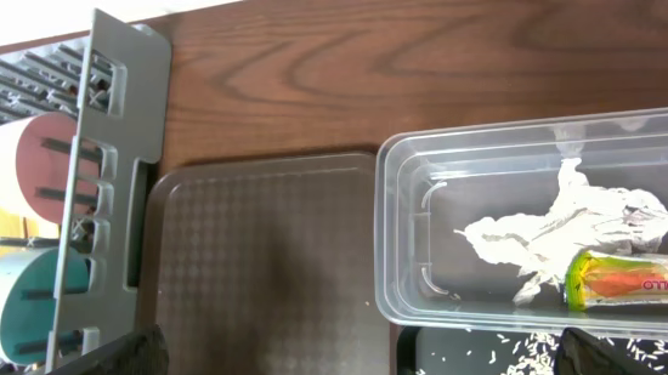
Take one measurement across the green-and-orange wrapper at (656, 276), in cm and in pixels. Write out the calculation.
Actual span ≈ 3.4 cm
Endpoints: (656, 255), (656, 302)
Span in the image = 302 − 255 = 47 px
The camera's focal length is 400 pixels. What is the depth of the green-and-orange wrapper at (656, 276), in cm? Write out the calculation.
Distance = focal length × actual span / span in the image = 400 × 3.4 / 47 = 28.9 cm
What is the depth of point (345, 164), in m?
0.396
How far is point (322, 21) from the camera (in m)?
0.434
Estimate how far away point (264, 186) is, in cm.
42.5
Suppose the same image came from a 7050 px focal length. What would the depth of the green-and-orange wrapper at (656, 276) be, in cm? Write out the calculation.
Distance = focal length × actual span / span in the image = 7050 × 3.4 / 47 = 510.0 cm
